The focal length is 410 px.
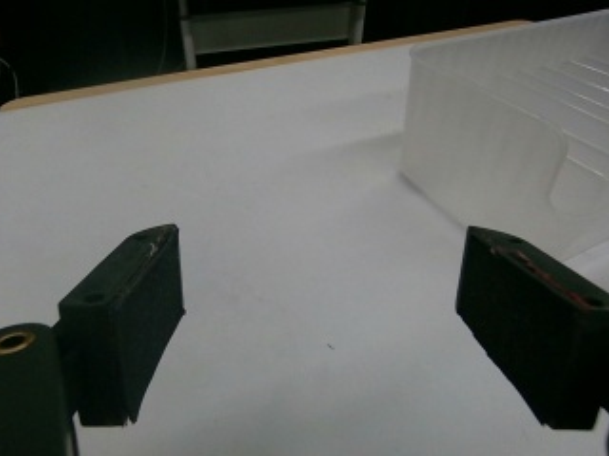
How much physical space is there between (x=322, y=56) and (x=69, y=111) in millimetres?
300

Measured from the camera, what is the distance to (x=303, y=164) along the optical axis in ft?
1.08

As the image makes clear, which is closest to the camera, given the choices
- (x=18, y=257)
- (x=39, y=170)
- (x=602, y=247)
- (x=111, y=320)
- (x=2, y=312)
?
(x=111, y=320)

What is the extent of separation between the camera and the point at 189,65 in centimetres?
159.4

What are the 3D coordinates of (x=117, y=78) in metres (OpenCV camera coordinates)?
(-0.712, -0.567, 1.524)

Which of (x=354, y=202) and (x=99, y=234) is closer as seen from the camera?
(x=99, y=234)

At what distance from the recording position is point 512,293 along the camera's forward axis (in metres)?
0.08

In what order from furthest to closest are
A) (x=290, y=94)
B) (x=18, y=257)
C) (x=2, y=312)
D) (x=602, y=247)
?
(x=290, y=94) → (x=602, y=247) → (x=18, y=257) → (x=2, y=312)

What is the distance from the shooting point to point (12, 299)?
220 millimetres

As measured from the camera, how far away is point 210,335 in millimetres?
212

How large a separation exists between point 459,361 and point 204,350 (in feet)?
0.41

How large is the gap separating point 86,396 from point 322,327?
159 mm

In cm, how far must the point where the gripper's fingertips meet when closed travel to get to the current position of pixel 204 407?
11.2

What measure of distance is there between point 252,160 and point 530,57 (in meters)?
0.23

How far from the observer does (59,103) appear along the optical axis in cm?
39.5

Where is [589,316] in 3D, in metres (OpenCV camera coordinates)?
(0.045, 0.014, 0.067)

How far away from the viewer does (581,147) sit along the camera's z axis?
0.970 feet

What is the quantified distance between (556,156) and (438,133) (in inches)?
3.05

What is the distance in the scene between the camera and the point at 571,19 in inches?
12.98

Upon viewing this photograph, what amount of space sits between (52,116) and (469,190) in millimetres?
366

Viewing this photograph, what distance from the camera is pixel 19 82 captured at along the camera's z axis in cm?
154.5

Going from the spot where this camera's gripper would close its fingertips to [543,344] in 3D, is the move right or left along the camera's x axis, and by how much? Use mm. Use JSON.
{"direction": "right", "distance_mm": 40}

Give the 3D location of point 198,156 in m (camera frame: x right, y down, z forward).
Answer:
(-0.086, -0.058, 0.333)

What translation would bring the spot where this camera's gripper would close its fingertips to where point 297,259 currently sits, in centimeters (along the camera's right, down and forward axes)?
(-0.8, 1.2, 14.0)

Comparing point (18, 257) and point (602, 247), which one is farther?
point (602, 247)

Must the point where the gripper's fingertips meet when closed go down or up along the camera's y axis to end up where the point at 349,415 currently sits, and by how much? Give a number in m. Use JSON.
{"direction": "down", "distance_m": 0.076}

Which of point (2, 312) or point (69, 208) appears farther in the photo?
point (69, 208)
